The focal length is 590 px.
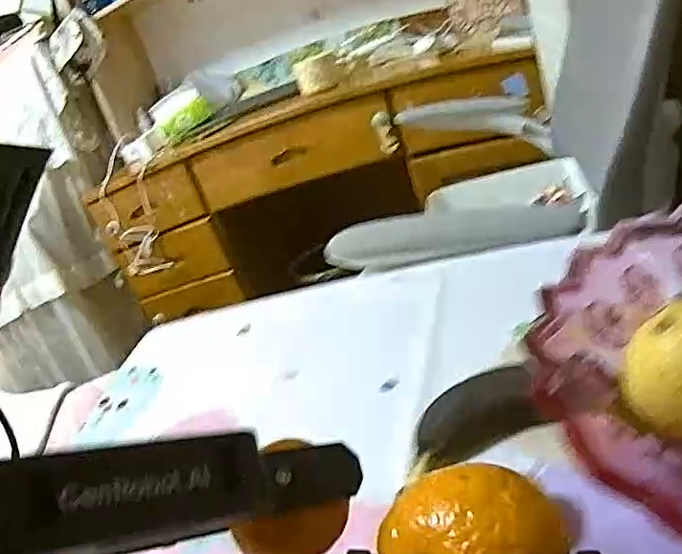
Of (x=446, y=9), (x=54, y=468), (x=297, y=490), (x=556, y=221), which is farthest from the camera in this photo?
(x=446, y=9)

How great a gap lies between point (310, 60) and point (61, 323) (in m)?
0.96

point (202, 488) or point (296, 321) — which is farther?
point (296, 321)

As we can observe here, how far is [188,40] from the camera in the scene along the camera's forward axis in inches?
68.98

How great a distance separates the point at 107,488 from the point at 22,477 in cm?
1.7

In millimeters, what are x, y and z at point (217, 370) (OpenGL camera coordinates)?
(-108, -77, -496)

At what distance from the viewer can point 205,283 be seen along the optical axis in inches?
59.57

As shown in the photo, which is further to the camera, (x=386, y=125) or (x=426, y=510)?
(x=386, y=125)

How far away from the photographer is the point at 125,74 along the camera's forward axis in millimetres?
1674

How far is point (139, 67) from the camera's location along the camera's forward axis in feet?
5.71

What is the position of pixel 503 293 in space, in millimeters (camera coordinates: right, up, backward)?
(123, -11, -435)

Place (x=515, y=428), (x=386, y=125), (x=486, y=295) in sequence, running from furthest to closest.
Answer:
(x=386, y=125)
(x=486, y=295)
(x=515, y=428)

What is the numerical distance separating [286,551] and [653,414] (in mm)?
161

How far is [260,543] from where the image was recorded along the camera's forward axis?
0.17 metres

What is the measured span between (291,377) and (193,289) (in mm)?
1142

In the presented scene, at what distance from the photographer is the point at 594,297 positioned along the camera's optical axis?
0.29m

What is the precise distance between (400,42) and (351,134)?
421mm

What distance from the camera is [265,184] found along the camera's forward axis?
4.419ft

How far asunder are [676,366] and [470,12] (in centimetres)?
143.6

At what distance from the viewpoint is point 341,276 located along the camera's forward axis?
1631 millimetres

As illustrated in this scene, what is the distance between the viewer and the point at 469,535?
0.09m

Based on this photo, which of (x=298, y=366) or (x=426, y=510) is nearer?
(x=426, y=510)

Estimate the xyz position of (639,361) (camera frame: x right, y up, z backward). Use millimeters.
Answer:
(125, -33, -223)
